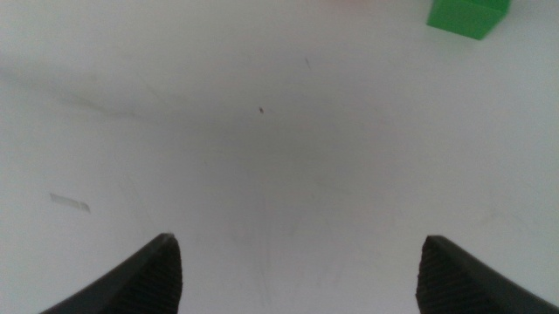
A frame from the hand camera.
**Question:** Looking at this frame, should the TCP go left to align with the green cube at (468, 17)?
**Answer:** no

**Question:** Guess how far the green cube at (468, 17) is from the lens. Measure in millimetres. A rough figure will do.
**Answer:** 329 millimeters

